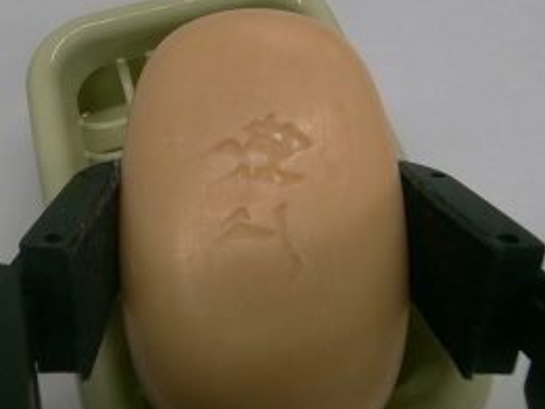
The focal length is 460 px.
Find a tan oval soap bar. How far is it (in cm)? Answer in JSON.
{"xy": [262, 226], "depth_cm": 7.4}
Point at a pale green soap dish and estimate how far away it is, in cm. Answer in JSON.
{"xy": [90, 57], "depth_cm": 12.5}
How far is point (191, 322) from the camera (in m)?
0.072
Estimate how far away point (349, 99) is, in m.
0.083
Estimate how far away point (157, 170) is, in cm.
7.9
